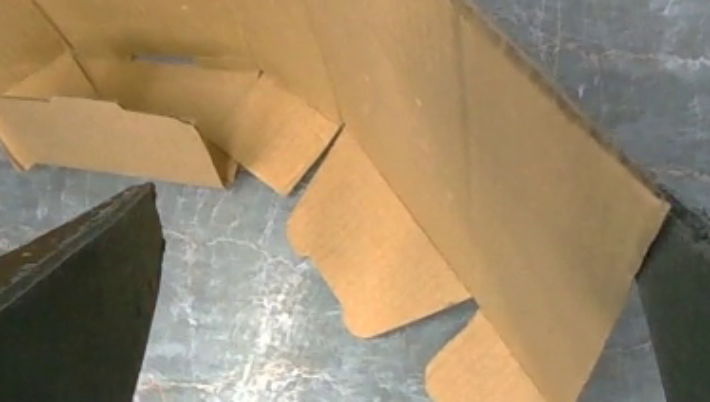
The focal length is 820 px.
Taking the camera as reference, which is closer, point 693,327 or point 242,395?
point 693,327

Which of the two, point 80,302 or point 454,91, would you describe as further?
point 454,91

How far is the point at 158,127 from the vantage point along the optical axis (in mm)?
316

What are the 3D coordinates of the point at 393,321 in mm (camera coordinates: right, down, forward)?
(15, 44, 313)

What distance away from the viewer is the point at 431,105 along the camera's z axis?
203 mm

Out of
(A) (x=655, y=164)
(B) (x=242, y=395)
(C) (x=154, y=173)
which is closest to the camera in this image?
(A) (x=655, y=164)

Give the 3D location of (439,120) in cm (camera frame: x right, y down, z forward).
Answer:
(2.1, -2.0, 20.4)

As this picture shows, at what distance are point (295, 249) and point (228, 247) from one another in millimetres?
28

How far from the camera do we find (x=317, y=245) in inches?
12.97

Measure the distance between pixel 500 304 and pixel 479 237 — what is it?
0.035 meters

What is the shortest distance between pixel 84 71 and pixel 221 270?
0.372ft

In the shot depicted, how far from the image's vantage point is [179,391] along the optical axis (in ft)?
1.089

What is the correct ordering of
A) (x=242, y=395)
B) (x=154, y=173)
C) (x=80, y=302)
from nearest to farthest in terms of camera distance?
(x=80, y=302)
(x=242, y=395)
(x=154, y=173)

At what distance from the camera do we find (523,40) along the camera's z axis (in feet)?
1.077

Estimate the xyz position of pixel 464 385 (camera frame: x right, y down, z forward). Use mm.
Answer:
(40, 66, 303)

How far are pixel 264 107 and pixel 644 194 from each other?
234 millimetres

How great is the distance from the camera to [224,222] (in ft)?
1.124

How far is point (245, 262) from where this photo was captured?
337 mm

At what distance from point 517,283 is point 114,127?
0.568 feet

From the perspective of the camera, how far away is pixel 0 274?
0.104 metres

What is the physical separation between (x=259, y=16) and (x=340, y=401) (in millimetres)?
147

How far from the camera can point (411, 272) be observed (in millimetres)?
315

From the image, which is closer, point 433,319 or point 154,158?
point 433,319
